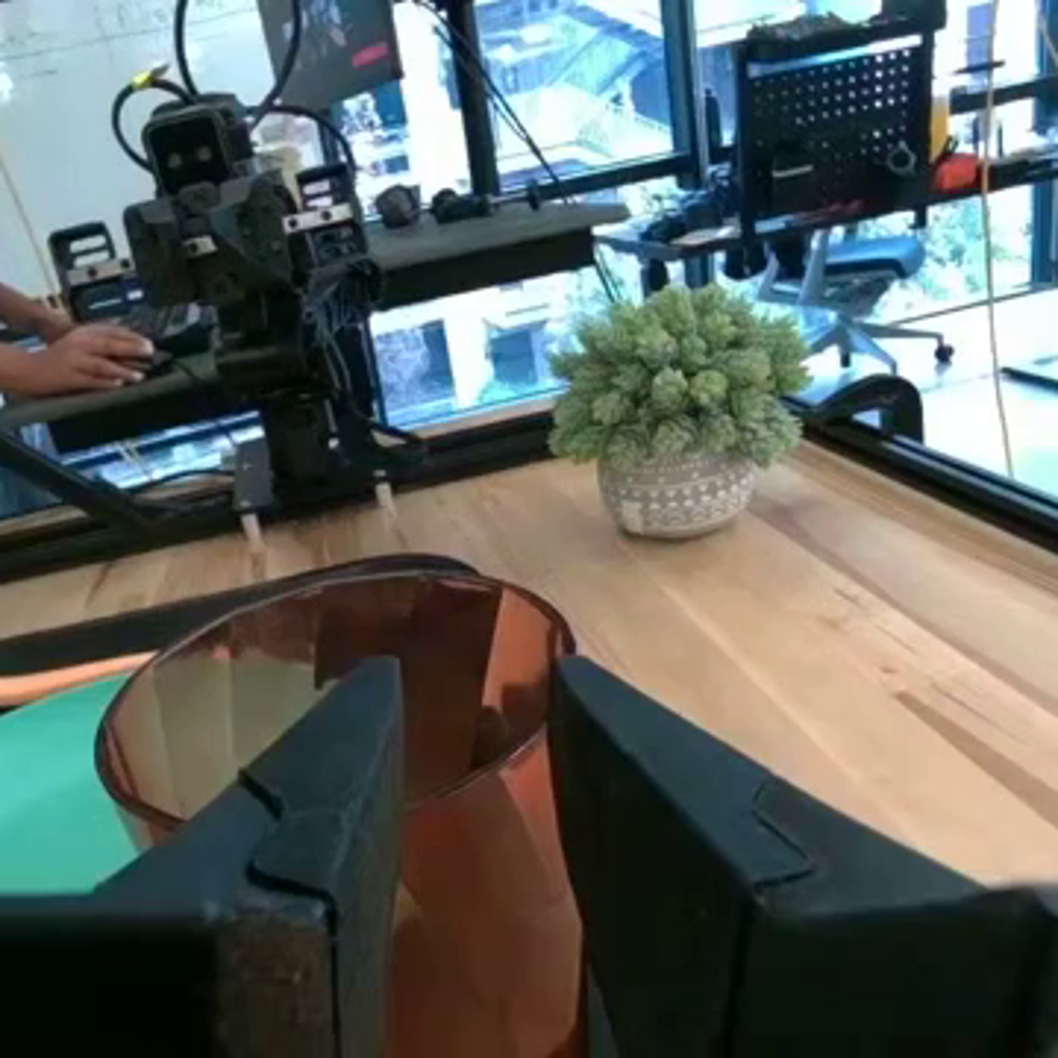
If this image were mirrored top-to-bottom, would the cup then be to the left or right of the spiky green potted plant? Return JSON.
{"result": "left"}
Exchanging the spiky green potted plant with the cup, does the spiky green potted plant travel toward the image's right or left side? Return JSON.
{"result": "left"}
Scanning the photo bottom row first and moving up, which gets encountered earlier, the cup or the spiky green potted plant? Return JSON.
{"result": "the cup"}
